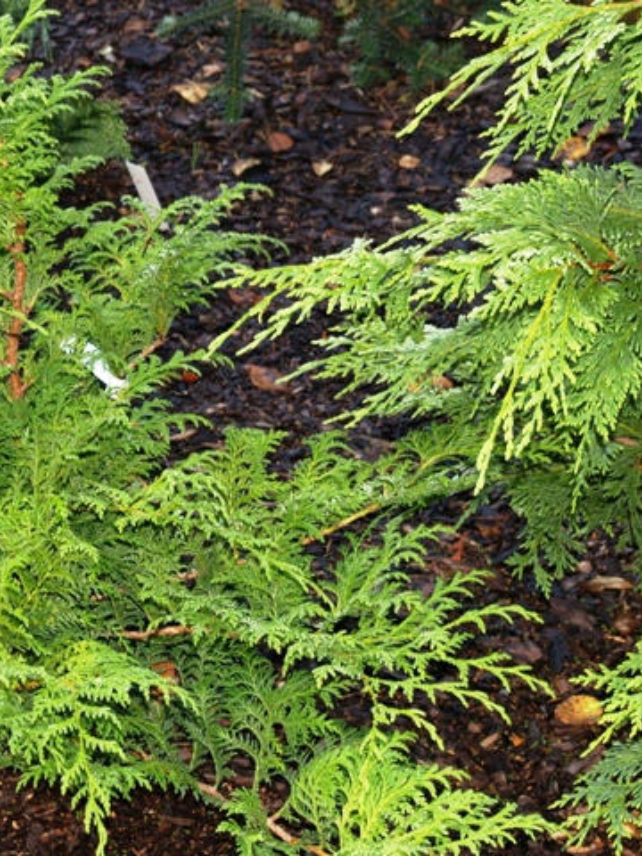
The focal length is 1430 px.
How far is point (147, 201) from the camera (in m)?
5.715
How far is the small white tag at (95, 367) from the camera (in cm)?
335.2
